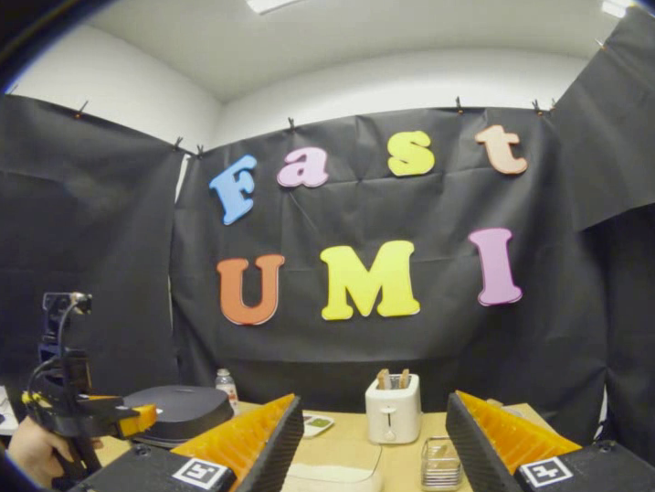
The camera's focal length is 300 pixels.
1. closer one? the point at column 352, row 172 / the rice container @ column 330, row 489
Between the point at column 352, row 172 and the rice container @ column 330, row 489, the one closer to the camera is the rice container @ column 330, row 489.
2. Not the pixel distance, the real one: how far is the point at column 352, row 172 from the chopstick holder @ column 439, row 465 in cm?
The distance of the point at column 352, row 172 from the chopstick holder @ column 439, row 465 is about 120.3 cm.
3. What depth would a depth sensor at the camera report for the point at column 430, row 124 in cm?
The camera sees the point at column 430, row 124 at a depth of 123.1 cm.
4. Okay, the point at column 191, row 140 versus the chopstick holder @ column 439, row 465: which one's closer to the camera?
Of the point at column 191, row 140 and the chopstick holder @ column 439, row 465, the camera is closer to the chopstick holder @ column 439, row 465.
5. Depth reading at the point at column 249, row 430 in cm?
As far as I can tell, the point at column 249, row 430 is 10.1 cm from the camera.
